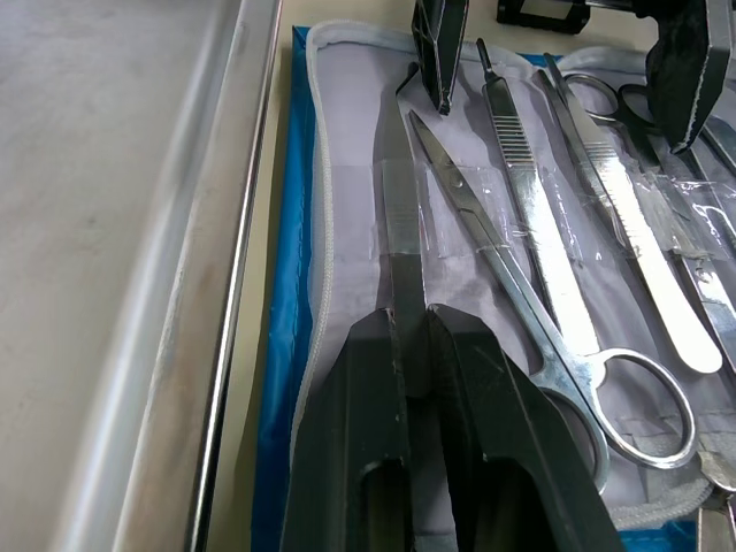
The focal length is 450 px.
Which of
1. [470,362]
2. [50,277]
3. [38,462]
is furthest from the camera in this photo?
[50,277]

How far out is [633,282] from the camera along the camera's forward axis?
12.2 centimetres

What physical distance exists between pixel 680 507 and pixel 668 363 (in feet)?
0.112

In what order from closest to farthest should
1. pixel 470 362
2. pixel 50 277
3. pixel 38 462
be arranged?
pixel 470 362 → pixel 38 462 → pixel 50 277

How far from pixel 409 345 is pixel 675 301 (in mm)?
73

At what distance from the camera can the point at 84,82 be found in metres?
0.156

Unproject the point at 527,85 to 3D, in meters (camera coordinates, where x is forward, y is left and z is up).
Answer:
(0.162, -0.057, 0.068)

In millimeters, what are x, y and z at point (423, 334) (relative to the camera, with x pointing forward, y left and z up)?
(97, -12, -13)

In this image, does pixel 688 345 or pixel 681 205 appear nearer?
pixel 688 345

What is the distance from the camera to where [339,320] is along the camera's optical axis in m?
0.103

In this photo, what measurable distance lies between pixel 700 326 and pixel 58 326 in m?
0.161

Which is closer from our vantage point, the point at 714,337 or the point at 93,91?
the point at 714,337

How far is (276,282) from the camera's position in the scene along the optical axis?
107 millimetres

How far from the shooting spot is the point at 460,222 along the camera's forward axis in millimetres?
122

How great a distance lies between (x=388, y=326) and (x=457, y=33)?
10.3 centimetres

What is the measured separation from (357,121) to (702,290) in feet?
0.361

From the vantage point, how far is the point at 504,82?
0.520 ft

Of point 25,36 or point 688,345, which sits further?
point 25,36

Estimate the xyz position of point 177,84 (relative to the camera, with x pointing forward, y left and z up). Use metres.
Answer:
(0.156, 0.067, 0.066)

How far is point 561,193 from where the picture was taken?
13.5cm

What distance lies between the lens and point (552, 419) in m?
0.064

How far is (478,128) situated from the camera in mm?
148

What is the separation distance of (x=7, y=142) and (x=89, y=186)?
1.41 inches
